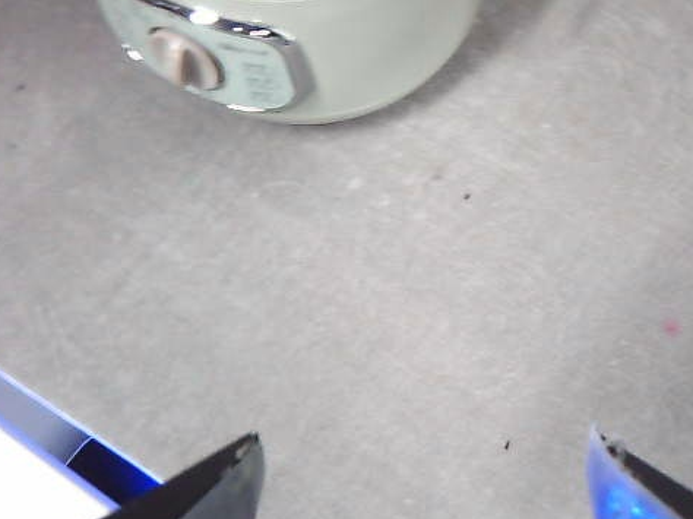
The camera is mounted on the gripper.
End effector frame, image vertical: up or down toward the pot seen at (285, 48)? That's a move up.
Measured only along the gripper's pointing direction, how far away from the fingertips is the pot seen at (285, 48) in inches? Round it. About 10 in, forward only.
How big is the sideways gap from the hand to the pot seen at (285, 48), and which way in inches? Round it. Approximately 3 in left.
